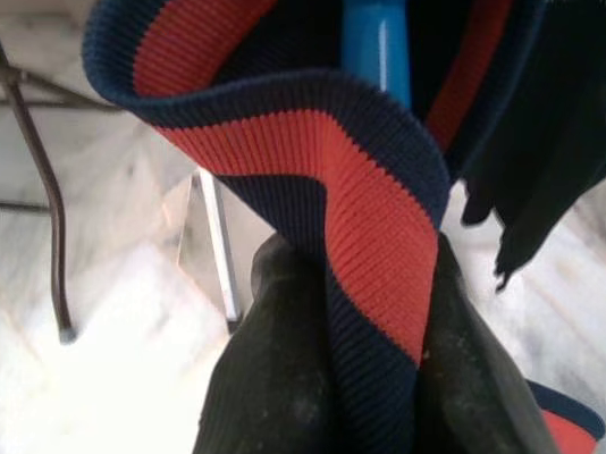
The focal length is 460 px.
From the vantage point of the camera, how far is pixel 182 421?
70.6cm

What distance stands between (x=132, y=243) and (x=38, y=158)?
219mm

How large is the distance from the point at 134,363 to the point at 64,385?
12.8cm

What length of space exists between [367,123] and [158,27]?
3.3 centimetres

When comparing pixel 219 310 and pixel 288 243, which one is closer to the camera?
pixel 288 243

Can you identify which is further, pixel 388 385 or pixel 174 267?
pixel 174 267

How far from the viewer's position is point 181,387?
28.67 inches

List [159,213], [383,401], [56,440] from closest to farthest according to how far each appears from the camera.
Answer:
1. [383,401]
2. [56,440]
3. [159,213]

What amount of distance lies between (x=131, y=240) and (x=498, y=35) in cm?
87.3

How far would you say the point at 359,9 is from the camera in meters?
0.072

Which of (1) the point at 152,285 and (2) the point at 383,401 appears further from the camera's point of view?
(1) the point at 152,285

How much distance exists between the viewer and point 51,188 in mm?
752

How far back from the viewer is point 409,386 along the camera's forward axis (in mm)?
54

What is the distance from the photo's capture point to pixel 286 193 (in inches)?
2.62

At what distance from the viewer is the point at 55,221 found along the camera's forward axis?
75.9 centimetres

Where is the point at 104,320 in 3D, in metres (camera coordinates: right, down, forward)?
(-0.350, 0.166, 0.803)

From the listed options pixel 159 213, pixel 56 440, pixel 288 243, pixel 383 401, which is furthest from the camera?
pixel 159 213

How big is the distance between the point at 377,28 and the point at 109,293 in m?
0.849

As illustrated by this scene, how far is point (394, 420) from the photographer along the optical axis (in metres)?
0.054

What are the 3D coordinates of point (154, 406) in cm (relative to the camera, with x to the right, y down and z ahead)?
(-23.7, 28.9, 72.2)

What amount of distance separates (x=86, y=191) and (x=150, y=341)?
36.6 cm

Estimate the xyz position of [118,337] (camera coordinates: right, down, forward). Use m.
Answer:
(-0.318, 0.192, 0.784)

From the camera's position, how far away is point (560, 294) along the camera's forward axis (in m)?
0.713
